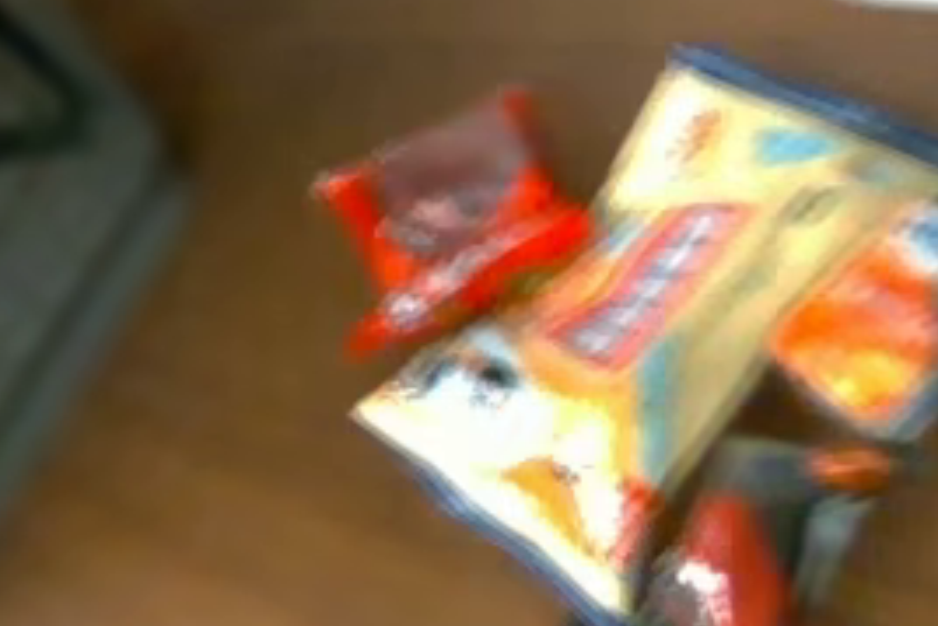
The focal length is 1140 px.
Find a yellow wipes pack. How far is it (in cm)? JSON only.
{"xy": [561, 410], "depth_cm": 40.2}
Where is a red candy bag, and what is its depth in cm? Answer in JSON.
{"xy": [460, 222], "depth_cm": 51.5}
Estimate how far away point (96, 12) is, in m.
0.952
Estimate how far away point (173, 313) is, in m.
0.659
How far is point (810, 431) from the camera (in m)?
0.402
